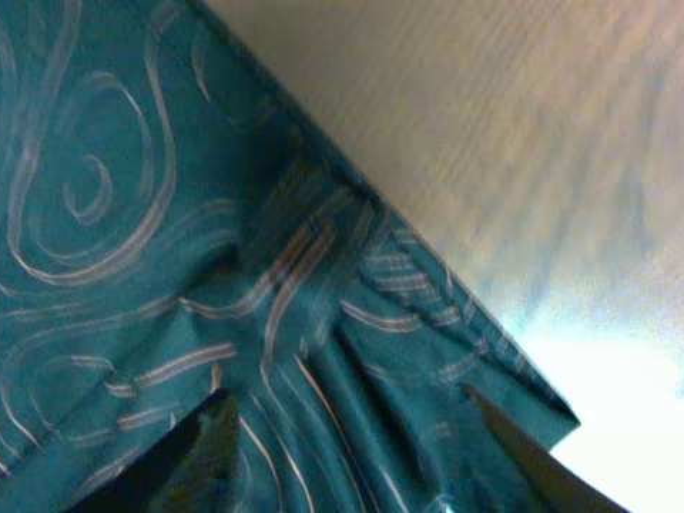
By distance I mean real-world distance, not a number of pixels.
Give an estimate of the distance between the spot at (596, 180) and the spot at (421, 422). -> 11 centimetres
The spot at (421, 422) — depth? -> 18 centimetres
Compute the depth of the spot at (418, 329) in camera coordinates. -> 17 centimetres
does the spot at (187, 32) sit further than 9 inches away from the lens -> nope
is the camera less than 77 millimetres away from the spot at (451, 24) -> nope
